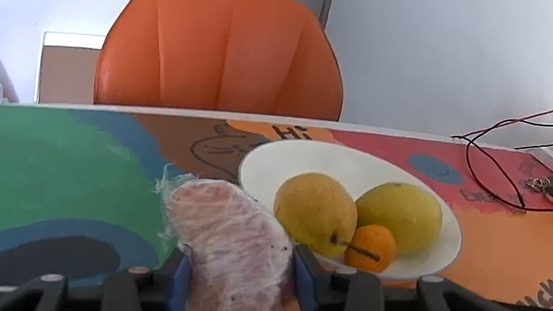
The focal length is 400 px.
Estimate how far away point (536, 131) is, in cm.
85.1
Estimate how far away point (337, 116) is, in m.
0.769
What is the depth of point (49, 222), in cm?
27.5
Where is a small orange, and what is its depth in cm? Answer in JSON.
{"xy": [371, 238], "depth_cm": 27.2}
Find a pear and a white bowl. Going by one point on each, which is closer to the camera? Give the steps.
Pear: pixel (315, 209), depth ~ 26.2 cm
White bowl: pixel (279, 161), depth ~ 37.6 cm
Compare the depths: 26.2 < 37.6
Answer: pear
